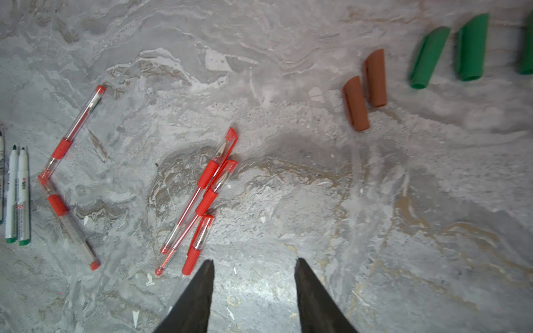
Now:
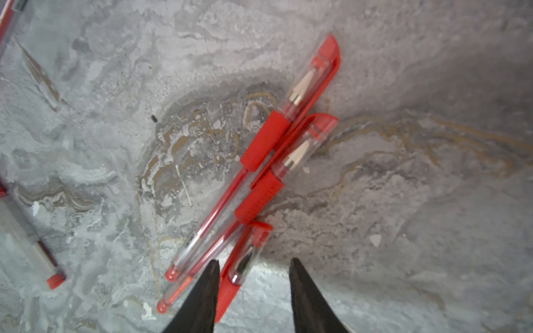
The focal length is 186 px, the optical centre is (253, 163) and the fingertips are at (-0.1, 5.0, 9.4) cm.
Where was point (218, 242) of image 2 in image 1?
[188, 228]
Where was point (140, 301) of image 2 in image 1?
[145, 273]
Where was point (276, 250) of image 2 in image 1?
[218, 230]
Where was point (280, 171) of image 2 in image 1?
[214, 187]
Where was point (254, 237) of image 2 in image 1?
[205, 223]
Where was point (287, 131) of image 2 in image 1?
[217, 168]
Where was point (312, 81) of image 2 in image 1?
[226, 145]
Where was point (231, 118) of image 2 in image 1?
[194, 163]
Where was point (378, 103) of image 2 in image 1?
[256, 153]
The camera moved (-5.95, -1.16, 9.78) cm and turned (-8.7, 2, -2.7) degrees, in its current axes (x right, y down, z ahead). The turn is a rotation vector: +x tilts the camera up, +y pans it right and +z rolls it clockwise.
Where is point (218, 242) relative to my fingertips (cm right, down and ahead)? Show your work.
Same point in image 1: (188, 228)
Lens distortion: small
Corrected for the turn = (188, 228) rotated by (8.7, -2, 2.7) degrees = (181, 195)
Disparity in y = 195 - 242 = -47 px
Pixels from centre = 195 - 163 = 32 px
Depth = (focal length × move down - pixels from centre × move ahead) / disparity = (186 × (-1.16) - 32 × 9.78) / (-47) = (-215.76 - 312.96) / (-47) = -528.72 / (-47) = 11.2 cm
Right of the camera ≈ -2.1 cm
Down from the camera ≈ 4.5 cm
From the fingertips = (right, down, depth) - fingertips = (-2.1, 4.5, 11.2) - (-0.1, 5.0, 9.4) = (-2.0, -0.5, 1.8) cm
Between the fingers? no
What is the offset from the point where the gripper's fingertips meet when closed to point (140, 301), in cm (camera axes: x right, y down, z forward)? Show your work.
Same point in image 1: (145, 273)
Lens distortion: small
Corrected for the turn = (145, 273) rotated by (8.7, -2, 2.7) degrees = (140, 235)
Disparity in y = 235 - 301 = -66 px
Pixels from centre = 235 - 163 = 72 px
Depth = (focal length × move down - pixels from centre × move ahead) / disparity = (186 × (-1.16) - 72 × 9.78) / (-66) = (-215.76 - 704.16) / (-66) = -919.92 / (-66) = 13.9 cm
Right of the camera ≈ -8.4 cm
Down from the camera ≈ 9.7 cm
From the fingertips = (right, down, depth) - fingertips = (-8.4, 9.7, 13.9) - (-0.1, 5.0, 9.4) = (-8.3, 4.7, 4.5) cm
Between the fingers? no
